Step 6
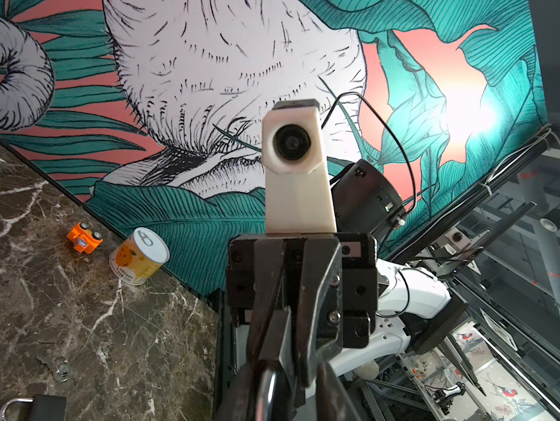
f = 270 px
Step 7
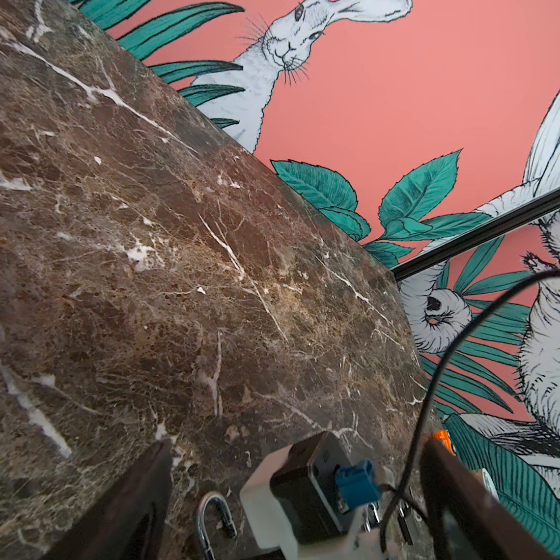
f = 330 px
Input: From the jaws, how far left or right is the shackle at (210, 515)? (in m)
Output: The lateral move that lines the hand up with the shackle at (210, 515) is 0.057 meters left.
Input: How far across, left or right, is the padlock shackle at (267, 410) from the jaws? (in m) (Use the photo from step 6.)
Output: The left/right displacement of the padlock shackle at (267, 410) relative to the tool tip is 0.004 meters left.
